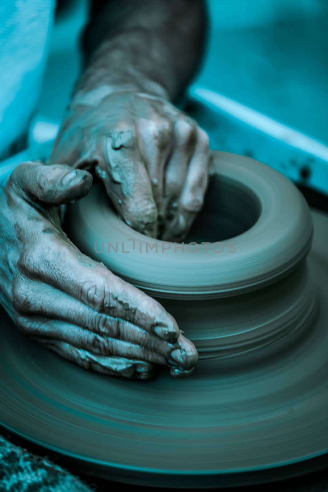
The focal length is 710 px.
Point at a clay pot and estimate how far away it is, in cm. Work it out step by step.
Pixel: (223, 268)
Edge pixels: (69, 223), (311, 286)
Span in the image = √((311 − 69)² + (286 − 223)²) = 250 px
Physical span ≈ 15.5 cm
Distance = focal length × physical span / span in the image = 710 × 15.5 / 250 = 44.0 cm
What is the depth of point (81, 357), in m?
0.426
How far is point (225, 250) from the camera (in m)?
0.437
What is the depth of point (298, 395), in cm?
43.0
